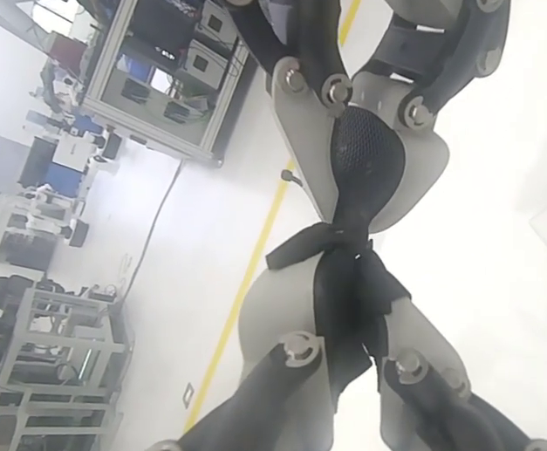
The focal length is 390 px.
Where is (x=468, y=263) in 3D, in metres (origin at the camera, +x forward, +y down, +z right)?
(0.324, 0.034, 0.180)

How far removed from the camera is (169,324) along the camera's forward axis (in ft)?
10.136

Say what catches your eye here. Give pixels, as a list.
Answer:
- zip tie (292, 178)

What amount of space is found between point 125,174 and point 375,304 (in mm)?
6431

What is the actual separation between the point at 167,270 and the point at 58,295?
4.538ft

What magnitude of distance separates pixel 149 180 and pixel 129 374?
2364mm

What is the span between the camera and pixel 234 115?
3284 millimetres

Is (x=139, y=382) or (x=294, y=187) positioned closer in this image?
(x=294, y=187)

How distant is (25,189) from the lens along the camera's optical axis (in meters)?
6.504

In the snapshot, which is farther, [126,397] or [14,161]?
[14,161]

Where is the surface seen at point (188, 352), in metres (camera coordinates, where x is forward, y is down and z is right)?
(2.630, 0.839, -0.506)

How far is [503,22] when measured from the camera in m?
0.107

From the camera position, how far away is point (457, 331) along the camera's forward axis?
31.1cm

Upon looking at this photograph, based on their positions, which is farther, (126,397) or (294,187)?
(126,397)

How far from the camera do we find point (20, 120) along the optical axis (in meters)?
6.481

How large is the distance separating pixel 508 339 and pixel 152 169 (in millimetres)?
5098

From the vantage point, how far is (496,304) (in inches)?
11.33

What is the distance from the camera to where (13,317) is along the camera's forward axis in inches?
150.08
